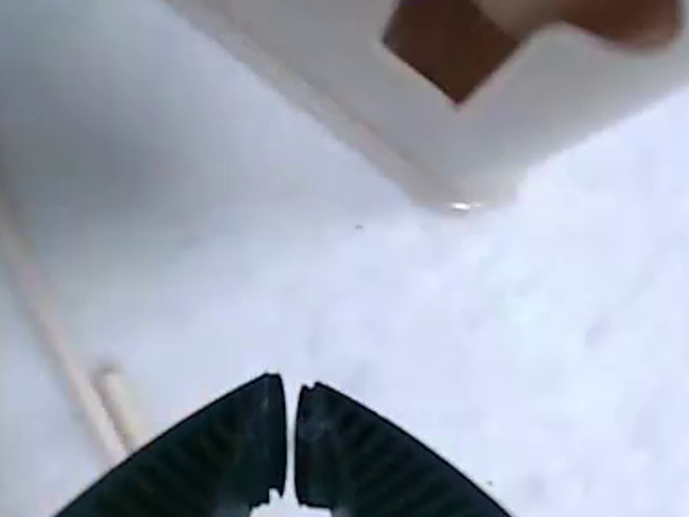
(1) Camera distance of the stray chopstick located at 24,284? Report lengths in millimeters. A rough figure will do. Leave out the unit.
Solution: 209
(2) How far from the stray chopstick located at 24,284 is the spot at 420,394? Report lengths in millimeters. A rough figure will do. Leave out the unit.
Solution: 109
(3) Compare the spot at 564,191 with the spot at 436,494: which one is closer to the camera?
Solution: spot at 436,494
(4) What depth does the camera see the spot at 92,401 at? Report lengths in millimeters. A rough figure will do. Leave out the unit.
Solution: 209
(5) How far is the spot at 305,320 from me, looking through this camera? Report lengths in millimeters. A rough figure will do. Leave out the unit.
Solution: 219
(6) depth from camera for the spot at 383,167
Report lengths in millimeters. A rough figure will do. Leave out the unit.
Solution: 226
